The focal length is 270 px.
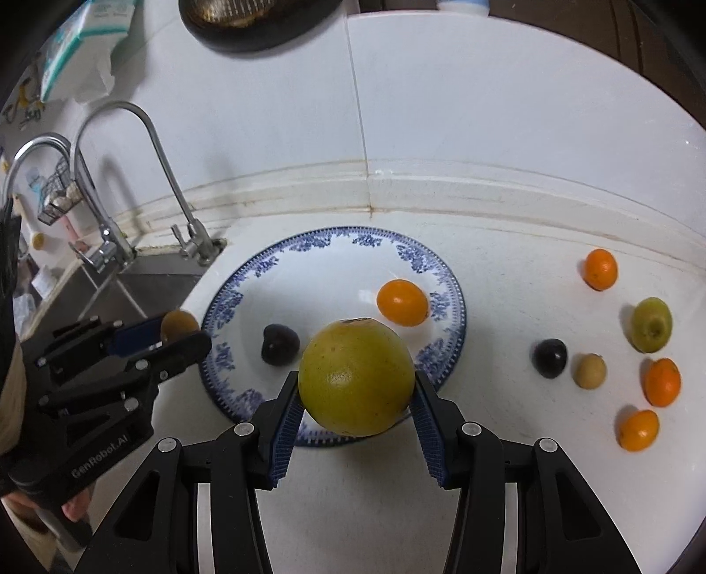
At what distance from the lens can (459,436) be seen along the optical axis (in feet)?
0.227

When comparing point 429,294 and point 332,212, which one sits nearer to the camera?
point 429,294

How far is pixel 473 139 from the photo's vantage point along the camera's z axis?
0.790ft

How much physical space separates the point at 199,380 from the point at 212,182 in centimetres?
31.5

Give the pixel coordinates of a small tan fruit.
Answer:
[589, 371]

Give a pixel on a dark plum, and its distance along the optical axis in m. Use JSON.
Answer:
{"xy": [279, 345], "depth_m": 0.178}

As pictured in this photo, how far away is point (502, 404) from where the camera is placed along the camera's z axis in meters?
0.150

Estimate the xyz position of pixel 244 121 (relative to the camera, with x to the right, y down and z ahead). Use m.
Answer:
(-0.146, -0.236, 0.272)

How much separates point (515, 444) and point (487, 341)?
5.05 inches

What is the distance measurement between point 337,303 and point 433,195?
0.181 metres

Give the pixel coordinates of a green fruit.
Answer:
(651, 325)

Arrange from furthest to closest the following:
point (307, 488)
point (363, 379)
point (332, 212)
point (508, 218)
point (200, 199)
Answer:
point (200, 199)
point (332, 212)
point (508, 218)
point (307, 488)
point (363, 379)

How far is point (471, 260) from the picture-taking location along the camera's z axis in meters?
0.246

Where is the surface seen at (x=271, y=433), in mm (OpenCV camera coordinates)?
(-25, 38, 71)

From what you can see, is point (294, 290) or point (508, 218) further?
point (508, 218)

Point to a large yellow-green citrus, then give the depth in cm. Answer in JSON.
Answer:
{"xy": [356, 383], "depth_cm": 8.7}

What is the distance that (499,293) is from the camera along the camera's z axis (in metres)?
0.213

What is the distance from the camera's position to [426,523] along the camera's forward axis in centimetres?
11.0

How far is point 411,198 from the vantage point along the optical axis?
305 mm

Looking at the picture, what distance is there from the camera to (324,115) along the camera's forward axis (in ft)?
0.843

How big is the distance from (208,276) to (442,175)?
30.1 cm
